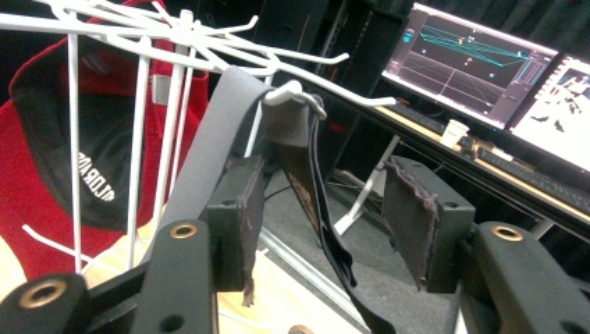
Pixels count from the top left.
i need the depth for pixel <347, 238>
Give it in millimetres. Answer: It's about 1654 millimetres away.
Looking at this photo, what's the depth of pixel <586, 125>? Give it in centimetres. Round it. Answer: The camera is 115 centimetres from pixel <586, 125>.
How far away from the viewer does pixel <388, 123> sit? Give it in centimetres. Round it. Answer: Roughly 104 centimetres from the viewpoint.
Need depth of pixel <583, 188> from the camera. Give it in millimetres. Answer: 1259 millimetres, roughly.
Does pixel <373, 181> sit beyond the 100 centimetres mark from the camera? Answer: Yes.
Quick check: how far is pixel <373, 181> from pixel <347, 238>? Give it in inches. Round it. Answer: Roughly 14 inches in a straight line.
